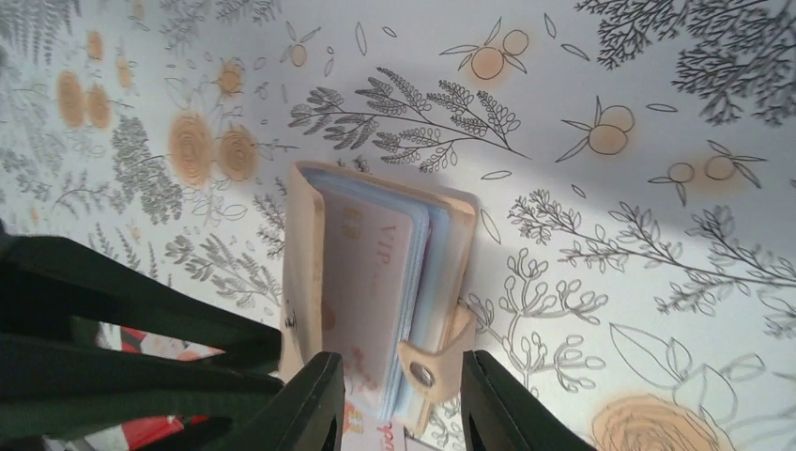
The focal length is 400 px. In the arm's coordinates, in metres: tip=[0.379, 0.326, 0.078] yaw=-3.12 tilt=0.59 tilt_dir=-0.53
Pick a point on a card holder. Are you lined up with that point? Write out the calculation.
Card holder: pixel (432, 366)
Going straight down, the gripper lands at: (497, 296)
Offset right in the picture ~ -0.011 m
Offset up in the picture ~ -0.018 m
Picture right, in the arm's axes = (cos(yaw), sin(yaw)) = (cos(-3.12), sin(-3.12)) = (-1.000, -0.022)
Picture up, in the arm's axes = (-sin(yaw), cos(yaw)) = (0.022, -1.000)
Move = offset right * picture right + offset up * picture up = -0.011 * (-1.000, -0.022) + (-0.018) * (0.022, -1.000) = (0.011, 0.018) m
New position = tip + move = (0.379, 0.326) + (0.011, 0.018) = (0.390, 0.344) m
Distance to move = sqrt(0.011**2 + 0.018**2) = 0.021 m
Lined up (within 0.02 m)? 0.021 >= 0.02, so no
